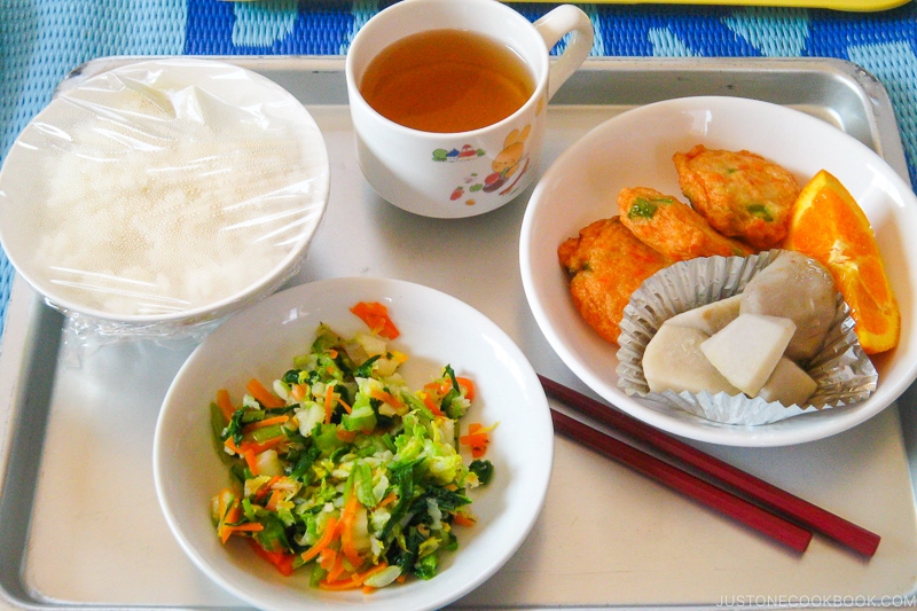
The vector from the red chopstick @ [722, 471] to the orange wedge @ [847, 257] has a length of 0.095 meters.
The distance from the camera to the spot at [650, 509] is 0.436 meters.
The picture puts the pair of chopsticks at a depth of 0.429 meters.
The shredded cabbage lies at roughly 0.410 meters from the camera.
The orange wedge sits 0.446 meters from the camera.
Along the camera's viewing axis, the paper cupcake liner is 0.458 meters out.
